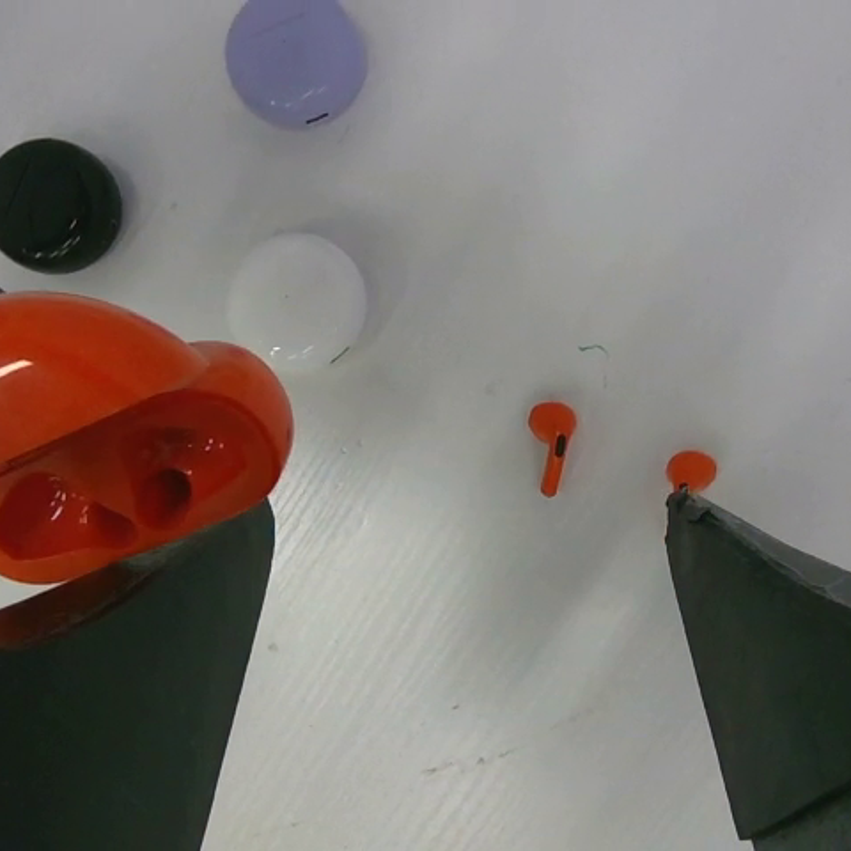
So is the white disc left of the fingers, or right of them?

Left

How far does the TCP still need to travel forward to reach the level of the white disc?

Approx. 10.3 cm

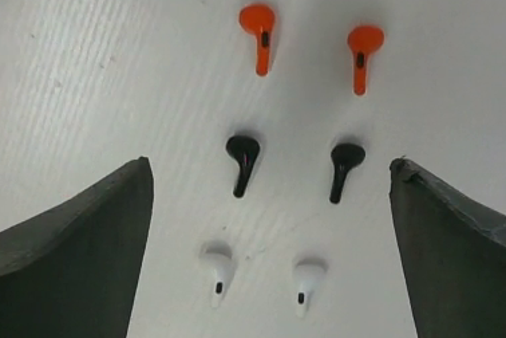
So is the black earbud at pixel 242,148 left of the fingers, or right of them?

Left

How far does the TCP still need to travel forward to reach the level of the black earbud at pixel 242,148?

Approx. 6.3 cm

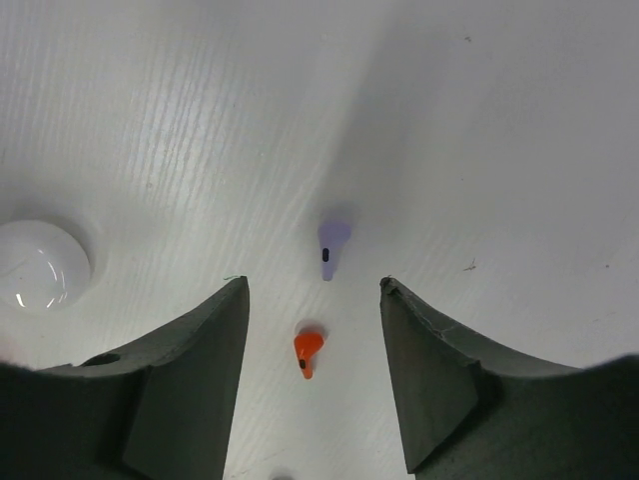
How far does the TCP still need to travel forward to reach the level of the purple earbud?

Approx. 4.1 cm

